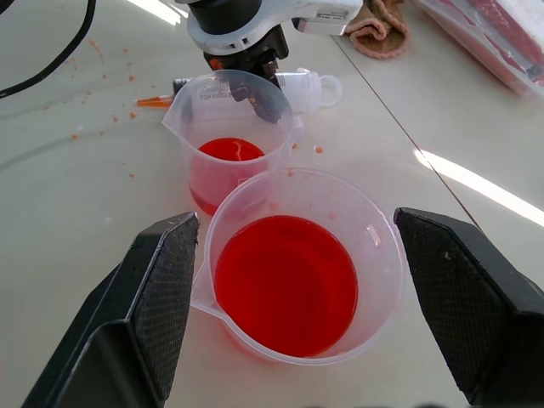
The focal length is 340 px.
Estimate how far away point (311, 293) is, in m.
0.208
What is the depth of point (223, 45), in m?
0.213
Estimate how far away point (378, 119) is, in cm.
34.9
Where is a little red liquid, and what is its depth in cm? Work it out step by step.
Location: (310, 268)
Opposite edges: (237, 232), (341, 335)
Size in the image = sqrt((341 - 237)^2 + (335 - 232)^2) = 146 px
Physical size: about 8.5 cm
Depth = focal length * physical size / size in the image = 340 * 8.5 / 146 = 19.8 cm
